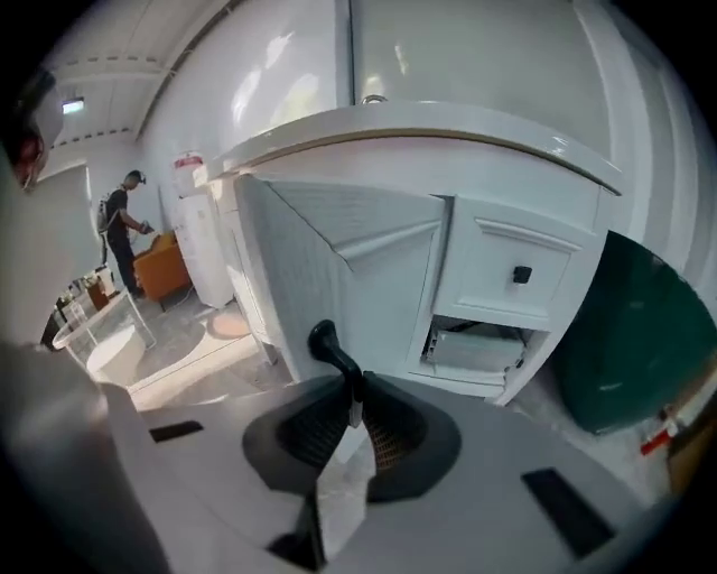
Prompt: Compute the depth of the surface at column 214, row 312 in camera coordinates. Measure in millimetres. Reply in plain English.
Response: Measured from the camera, the surface at column 214, row 312 is 1064 mm away.

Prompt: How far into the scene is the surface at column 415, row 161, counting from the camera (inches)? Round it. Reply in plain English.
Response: Measured from the camera, the surface at column 415, row 161 is 8 in away.

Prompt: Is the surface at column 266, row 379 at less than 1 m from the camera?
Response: yes

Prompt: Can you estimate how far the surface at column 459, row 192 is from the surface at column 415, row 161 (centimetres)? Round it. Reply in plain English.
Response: The direct distance between the surface at column 415, row 161 and the surface at column 459, row 192 works out to 8 cm.

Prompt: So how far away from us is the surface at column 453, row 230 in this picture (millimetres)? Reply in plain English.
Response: The camera sees the surface at column 453, row 230 at a depth of 240 mm.

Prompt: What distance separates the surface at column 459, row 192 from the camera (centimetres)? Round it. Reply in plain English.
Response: Looking through the camera, the surface at column 459, row 192 is about 21 cm away.

